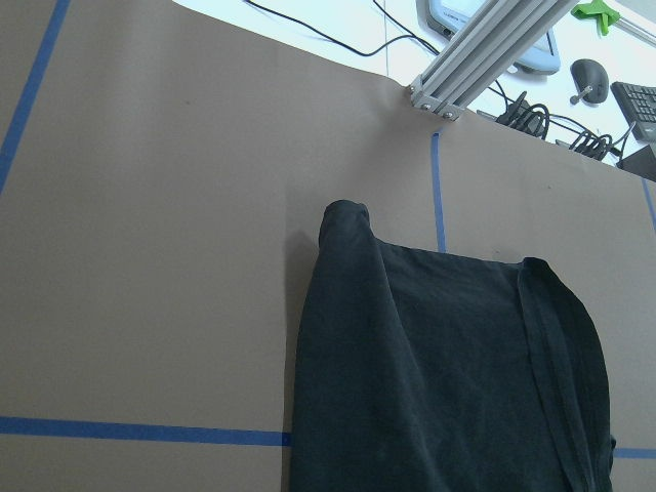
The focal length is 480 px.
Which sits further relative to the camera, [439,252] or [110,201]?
[439,252]

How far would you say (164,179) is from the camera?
40.1cm

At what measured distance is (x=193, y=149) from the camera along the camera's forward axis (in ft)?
1.389

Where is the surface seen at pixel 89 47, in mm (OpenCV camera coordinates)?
(-210, -177, 418)

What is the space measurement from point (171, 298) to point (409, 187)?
280 millimetres

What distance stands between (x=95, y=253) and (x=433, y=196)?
1.129 ft

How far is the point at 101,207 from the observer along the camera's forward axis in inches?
14.58

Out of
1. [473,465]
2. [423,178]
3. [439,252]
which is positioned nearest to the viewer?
[473,465]

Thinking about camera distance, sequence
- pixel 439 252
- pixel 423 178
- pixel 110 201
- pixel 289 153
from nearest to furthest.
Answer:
pixel 110 201
pixel 289 153
pixel 439 252
pixel 423 178

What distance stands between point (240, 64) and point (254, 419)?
34.1 centimetres

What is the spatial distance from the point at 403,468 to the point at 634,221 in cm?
53.9

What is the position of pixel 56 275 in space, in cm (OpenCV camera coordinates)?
(-19.3, 1.9, 33.9)

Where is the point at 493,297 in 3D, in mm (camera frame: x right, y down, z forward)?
(175, 52, 507)

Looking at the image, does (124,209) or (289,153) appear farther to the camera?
(289,153)

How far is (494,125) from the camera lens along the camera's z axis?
24.60 inches

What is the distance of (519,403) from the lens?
0.465 meters

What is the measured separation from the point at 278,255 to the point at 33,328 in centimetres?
19.0

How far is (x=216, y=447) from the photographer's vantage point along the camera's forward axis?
0.341 meters

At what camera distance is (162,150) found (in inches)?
16.15

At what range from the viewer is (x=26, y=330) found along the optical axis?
0.318 m

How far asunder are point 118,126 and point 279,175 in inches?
5.67

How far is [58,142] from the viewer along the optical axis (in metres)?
0.375
